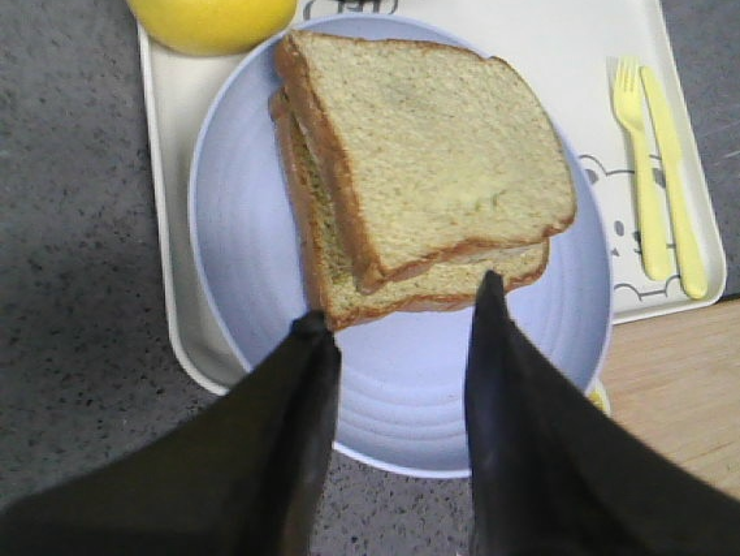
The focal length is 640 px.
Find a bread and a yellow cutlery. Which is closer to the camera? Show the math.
Bread: at (437, 149), depth ≈ 27.3 cm
Yellow cutlery: at (689, 257), depth ≈ 44.5 cm
Compare the depths: 27.3 < 44.5
Answer: bread
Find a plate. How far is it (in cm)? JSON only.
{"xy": [399, 412], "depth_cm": 28.4}
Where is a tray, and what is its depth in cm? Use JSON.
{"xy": [559, 5], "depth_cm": 44.8}
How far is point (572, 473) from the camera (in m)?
0.071
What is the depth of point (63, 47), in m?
0.272
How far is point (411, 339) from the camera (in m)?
0.304
